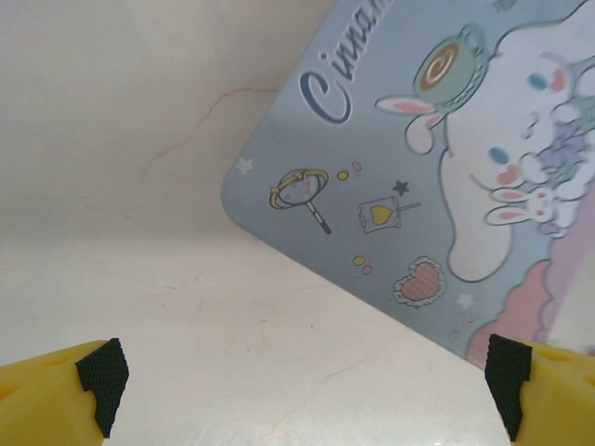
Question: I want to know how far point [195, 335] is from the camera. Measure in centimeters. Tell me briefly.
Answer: Seen from the camera, point [195, 335] lies at a depth of 19.4 cm.

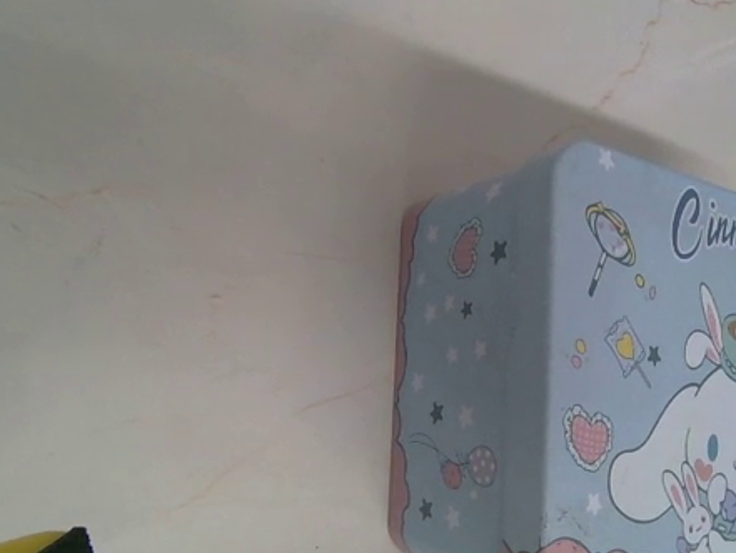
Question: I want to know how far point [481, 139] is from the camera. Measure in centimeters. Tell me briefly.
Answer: Seen from the camera, point [481, 139] lies at a depth of 25.6 cm.

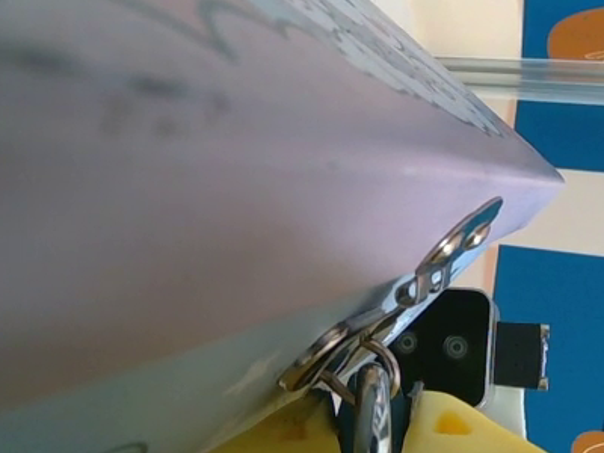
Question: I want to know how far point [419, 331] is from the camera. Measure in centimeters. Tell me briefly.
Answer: Seen from the camera, point [419, 331] lies at a depth of 21.4 cm.

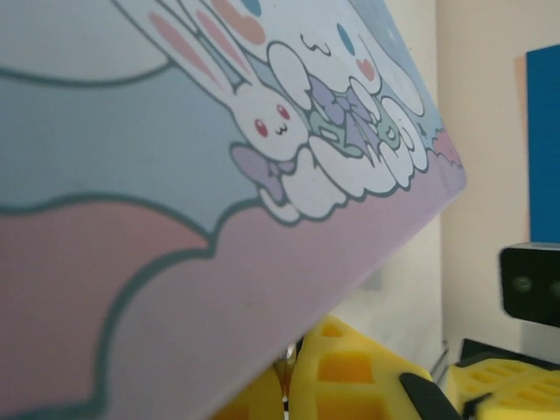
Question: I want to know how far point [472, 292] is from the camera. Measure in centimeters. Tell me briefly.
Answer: Seen from the camera, point [472, 292] lies at a depth of 60.1 cm.

